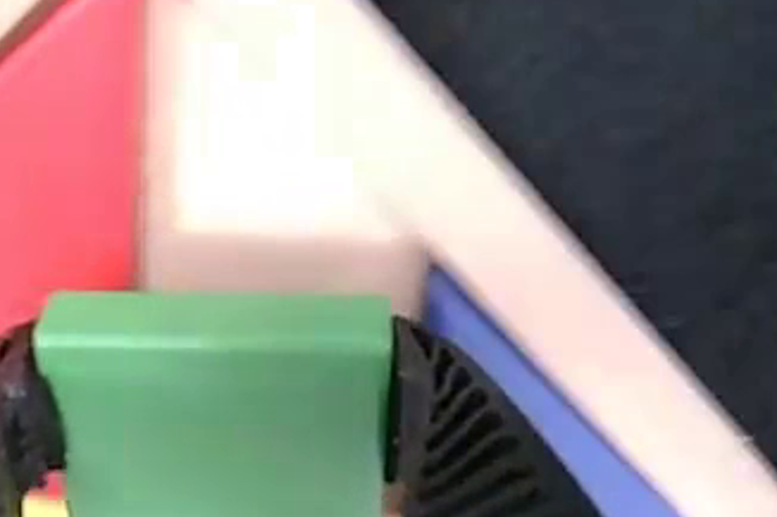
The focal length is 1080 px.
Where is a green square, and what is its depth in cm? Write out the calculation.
Location: (220, 413)
Edge pixels: (65, 426), (382, 433)
Apparent span = sqrt((382 - 65)**2 + (433 - 426)**2) = 317 px
Actual span ~ 3.7 cm
Distance from the camera = focal length * actual span / apparent span = 1080 * 3.7 / 317 = 12.6 cm
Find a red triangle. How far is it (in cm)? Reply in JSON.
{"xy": [8, 208], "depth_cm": 13.0}
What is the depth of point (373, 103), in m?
0.121
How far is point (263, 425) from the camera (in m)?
0.124
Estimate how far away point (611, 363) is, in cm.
13.5
